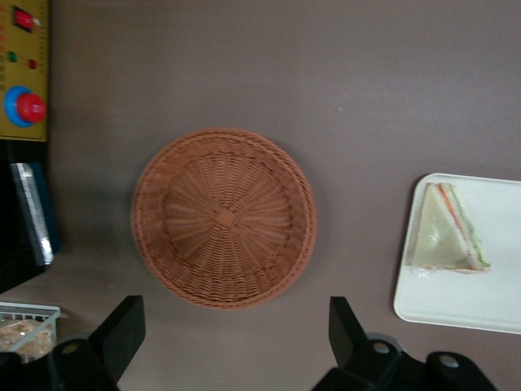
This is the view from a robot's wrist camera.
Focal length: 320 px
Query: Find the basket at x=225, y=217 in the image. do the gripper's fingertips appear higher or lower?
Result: Lower
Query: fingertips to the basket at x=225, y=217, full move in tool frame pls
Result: 5.0 centimeters left, then 4.1 centimeters down, then 37.5 centimeters forward
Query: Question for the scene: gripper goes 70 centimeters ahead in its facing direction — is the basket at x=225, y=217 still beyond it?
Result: No
